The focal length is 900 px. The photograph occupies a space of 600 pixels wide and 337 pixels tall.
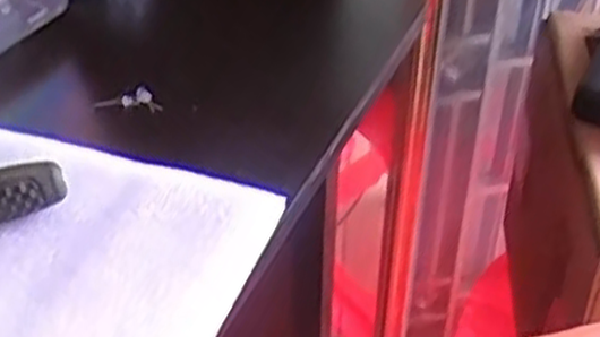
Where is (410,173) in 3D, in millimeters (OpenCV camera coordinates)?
(117, 5, 946)

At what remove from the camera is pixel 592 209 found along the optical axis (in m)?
0.539

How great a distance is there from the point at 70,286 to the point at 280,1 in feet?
1.266

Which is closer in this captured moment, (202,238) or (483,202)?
(202,238)

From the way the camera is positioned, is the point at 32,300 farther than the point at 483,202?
No

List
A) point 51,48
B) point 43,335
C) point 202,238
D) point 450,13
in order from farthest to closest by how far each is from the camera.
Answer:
point 450,13, point 51,48, point 202,238, point 43,335

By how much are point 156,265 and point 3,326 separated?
0.065 m

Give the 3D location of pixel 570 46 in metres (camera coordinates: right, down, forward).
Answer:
(0.204, -0.092, 0.668)

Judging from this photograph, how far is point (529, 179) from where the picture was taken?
71.9cm

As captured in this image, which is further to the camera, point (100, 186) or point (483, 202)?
point (483, 202)

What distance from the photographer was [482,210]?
101.0cm

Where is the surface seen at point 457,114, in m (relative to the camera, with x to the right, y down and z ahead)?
(0.161, -0.055, 0.905)

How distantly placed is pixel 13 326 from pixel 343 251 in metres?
0.813

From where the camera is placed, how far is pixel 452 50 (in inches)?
33.77

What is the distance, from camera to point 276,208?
42.8 cm

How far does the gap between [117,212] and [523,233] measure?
0.403 m

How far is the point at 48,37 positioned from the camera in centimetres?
57.8

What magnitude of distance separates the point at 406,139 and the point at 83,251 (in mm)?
555

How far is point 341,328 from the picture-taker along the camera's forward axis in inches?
48.43

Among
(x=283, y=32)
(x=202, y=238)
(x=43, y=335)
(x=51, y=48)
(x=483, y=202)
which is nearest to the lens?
(x=43, y=335)

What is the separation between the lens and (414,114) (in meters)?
0.890

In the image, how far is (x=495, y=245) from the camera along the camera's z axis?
41.21 inches

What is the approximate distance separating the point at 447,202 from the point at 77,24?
20.02 inches
